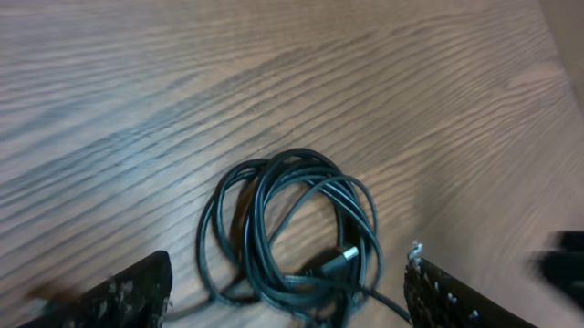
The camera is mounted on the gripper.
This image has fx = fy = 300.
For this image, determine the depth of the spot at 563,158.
0.490 meters.
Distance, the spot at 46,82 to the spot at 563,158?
About 0.674 meters, straight-line.
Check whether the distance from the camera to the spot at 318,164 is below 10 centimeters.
Nope.
